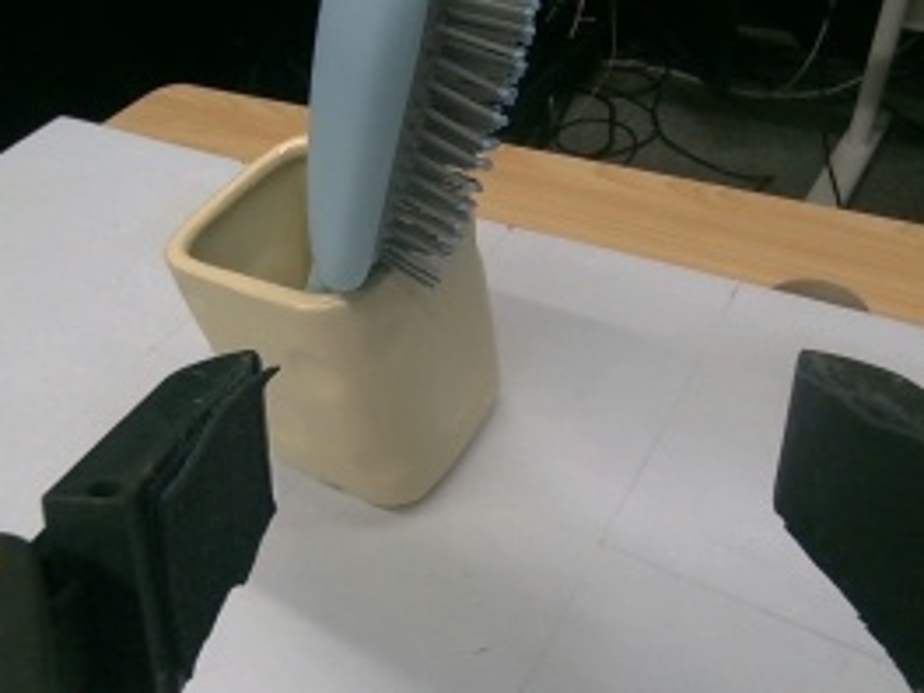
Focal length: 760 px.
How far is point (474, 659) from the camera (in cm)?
24.6
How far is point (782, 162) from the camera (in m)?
1.496
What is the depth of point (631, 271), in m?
0.364
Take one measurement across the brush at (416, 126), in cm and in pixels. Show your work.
Real span ~ 4.1 cm
Endpoints: (313, 126), (502, 126)
Span in the image = 502 - 313 = 189 px
